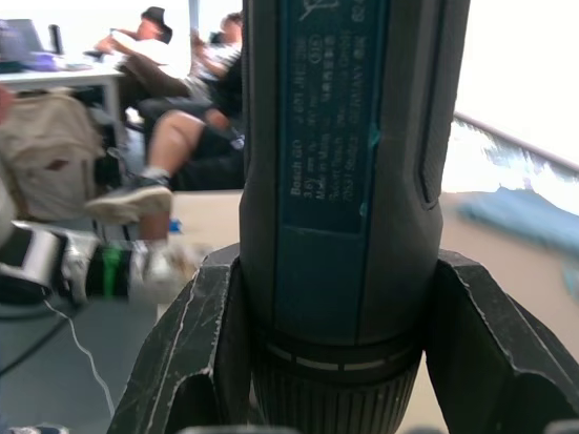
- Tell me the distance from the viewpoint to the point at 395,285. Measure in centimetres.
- Maybe 7 cm.
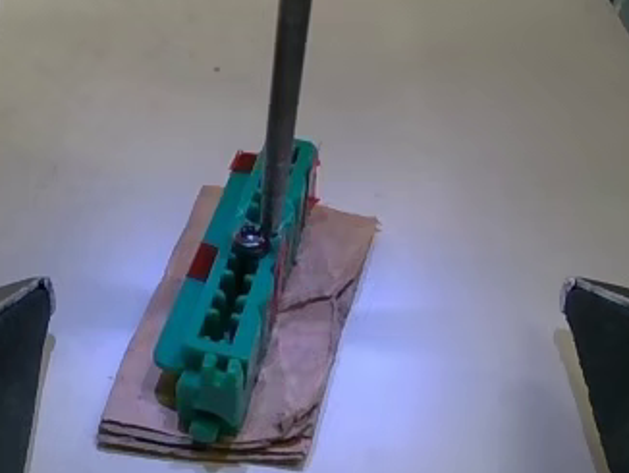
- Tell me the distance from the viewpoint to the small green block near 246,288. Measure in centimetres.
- Maybe 10 cm.
